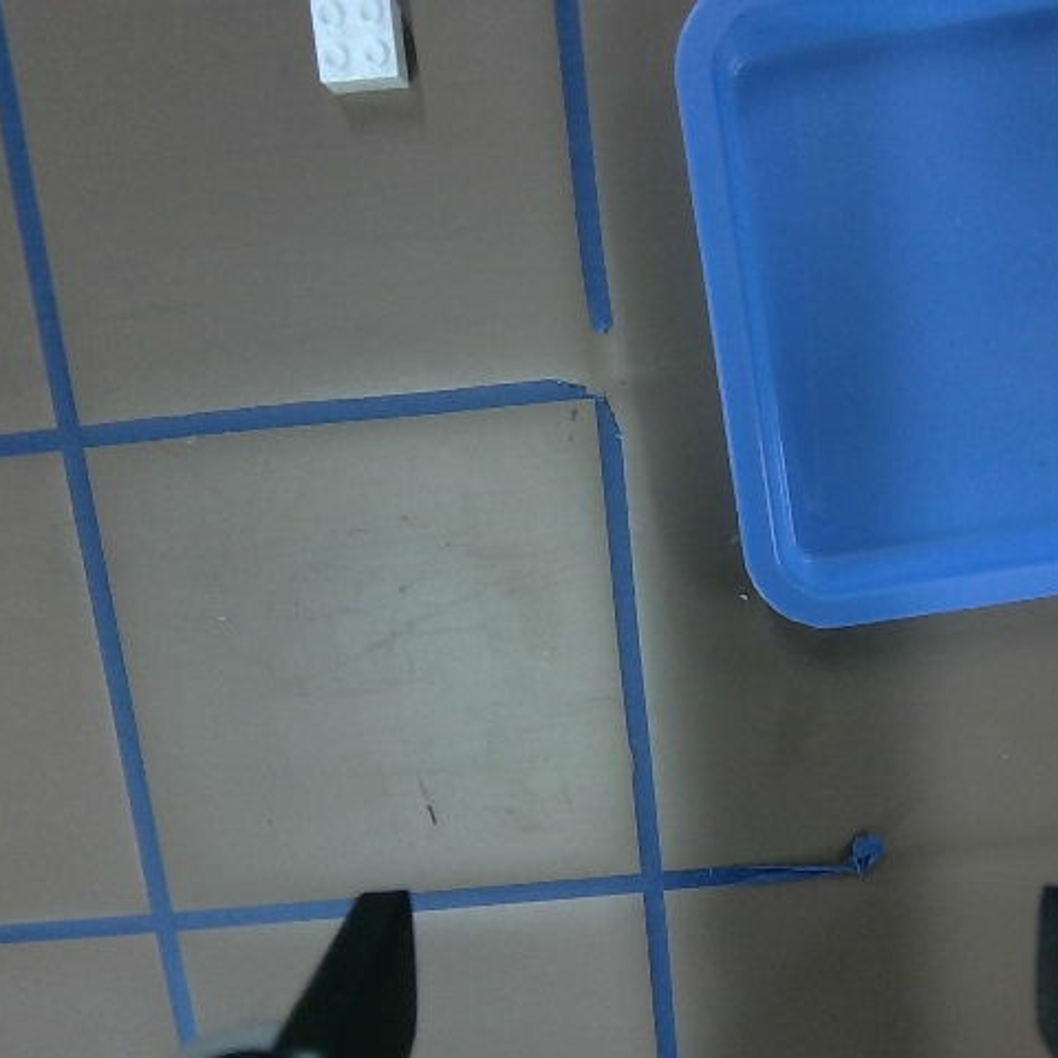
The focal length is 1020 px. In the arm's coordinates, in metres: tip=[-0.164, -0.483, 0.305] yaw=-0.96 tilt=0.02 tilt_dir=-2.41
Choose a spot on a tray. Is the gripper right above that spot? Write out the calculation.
Tray: at (1026, 247)
Where the gripper would land: (681, 566)
Gap right in the image ≈ 0.151 m
Gap up in the image ≈ 0.137 m
Image right, in the arm's axes = (cos(yaw), sin(yaw)) = (cos(-0.96), sin(-0.96)) = (0.574, -0.819)
Image up, in the arm's axes = (-sin(yaw), cos(yaw)) = (0.819, 0.574)
Move = gap right × image right + gap up × image up = 0.151 × (0.574, -0.819) + 0.137 × (0.819, 0.574) = (0.199, -0.045) m
Goal = tip + move = (-0.164, -0.483) + (0.199, -0.045) = (0.035, -0.528) m
Length of the move = √(0.199² + (-0.045)²) = 0.204 m
Lined up (within 0.02 m)? 0.204 ≥ 0.02, so no
